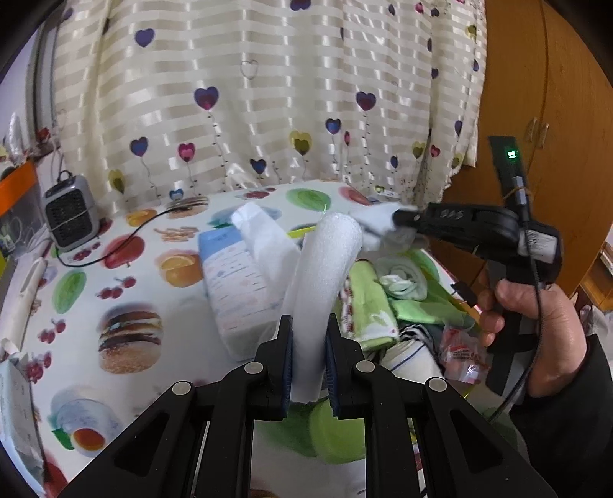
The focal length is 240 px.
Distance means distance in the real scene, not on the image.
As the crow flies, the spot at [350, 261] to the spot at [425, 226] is 12.9 cm.
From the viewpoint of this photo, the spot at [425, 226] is 20.7 cm away.
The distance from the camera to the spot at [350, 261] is 12.3 cm.
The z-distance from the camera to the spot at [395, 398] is 6.1 cm.
